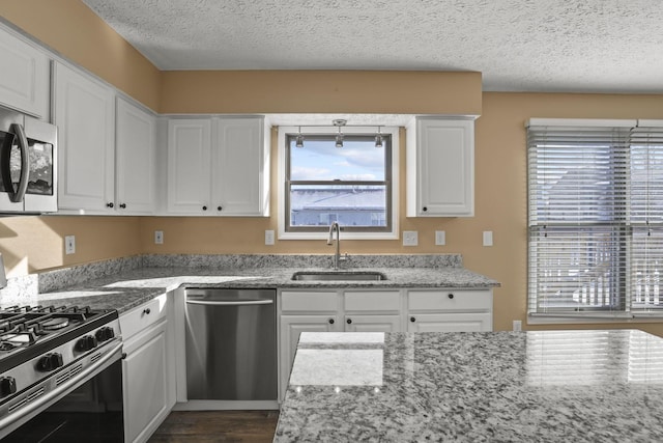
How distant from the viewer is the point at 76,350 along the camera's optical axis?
1.50 meters

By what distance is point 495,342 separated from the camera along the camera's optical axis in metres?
1.27

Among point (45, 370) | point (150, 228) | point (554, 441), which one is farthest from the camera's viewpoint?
point (150, 228)

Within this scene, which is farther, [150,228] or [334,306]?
[150,228]

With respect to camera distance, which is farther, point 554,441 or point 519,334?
point 519,334

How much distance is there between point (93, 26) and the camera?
2.30 metres

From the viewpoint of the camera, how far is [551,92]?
352 centimetres

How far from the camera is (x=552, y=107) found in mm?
3521

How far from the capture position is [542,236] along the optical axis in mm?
3463

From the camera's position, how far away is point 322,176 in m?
3.52

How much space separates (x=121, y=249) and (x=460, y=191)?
2.60 metres

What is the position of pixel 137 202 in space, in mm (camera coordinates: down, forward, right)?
(-127, 2744, -1325)

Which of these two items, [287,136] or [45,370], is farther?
[287,136]

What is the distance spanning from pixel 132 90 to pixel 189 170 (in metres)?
0.66

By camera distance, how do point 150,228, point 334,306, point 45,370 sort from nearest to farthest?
point 45,370 → point 334,306 → point 150,228

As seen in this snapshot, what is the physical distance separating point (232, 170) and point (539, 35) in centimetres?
226

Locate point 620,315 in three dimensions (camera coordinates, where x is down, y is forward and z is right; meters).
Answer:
(0.81, 3.47, 2.49)

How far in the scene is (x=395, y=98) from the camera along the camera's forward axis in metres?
3.11

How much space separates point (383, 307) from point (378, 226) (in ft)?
3.23

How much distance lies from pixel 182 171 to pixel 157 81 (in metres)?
0.72

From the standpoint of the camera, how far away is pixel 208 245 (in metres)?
3.38

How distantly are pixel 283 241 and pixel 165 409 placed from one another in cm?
149

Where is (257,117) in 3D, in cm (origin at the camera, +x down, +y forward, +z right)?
(-79, 307, -57)
